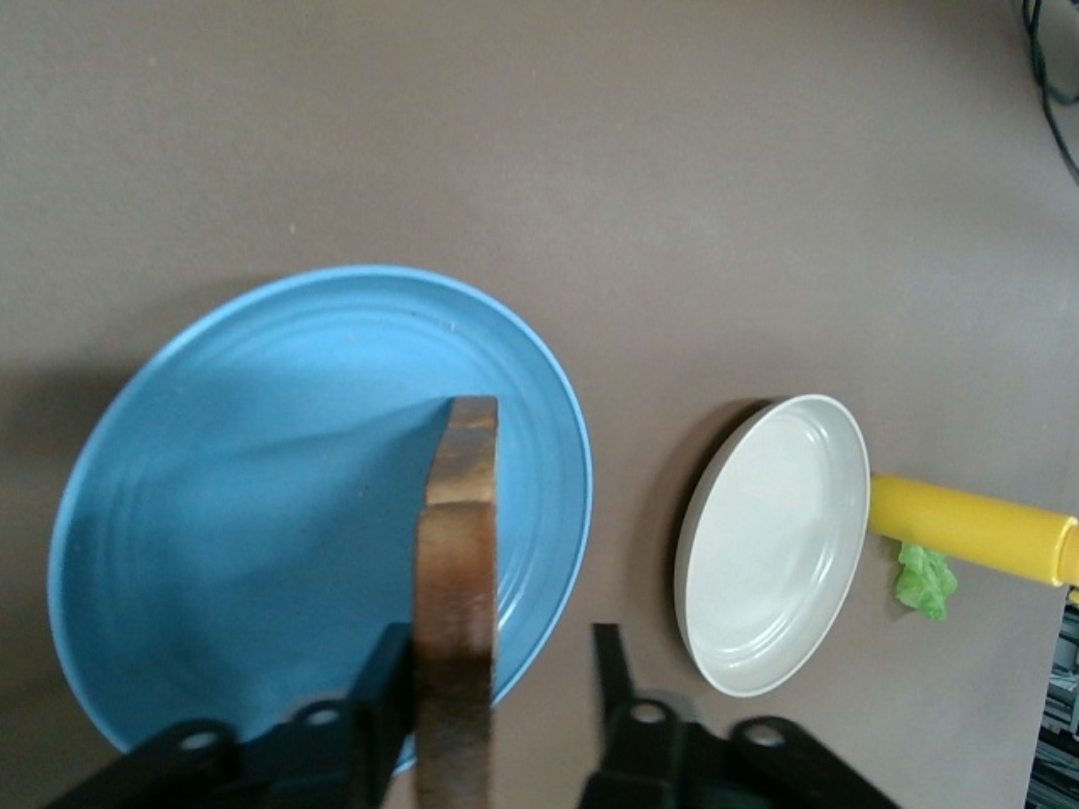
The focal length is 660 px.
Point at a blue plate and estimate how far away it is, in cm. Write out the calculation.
Pixel: (230, 565)
Opposite edges: (52, 539), (589, 458)
Size in the image = √((589 − 52)² + (539 − 458)²) = 543 px
True size ≈ 19.7 cm
Distance from the camera = focal length × true size ÷ size in the image = 660 × 19.7 ÷ 543 = 23.9 cm
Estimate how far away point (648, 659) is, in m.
0.390
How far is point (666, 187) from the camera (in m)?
0.335
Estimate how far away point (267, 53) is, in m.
0.215
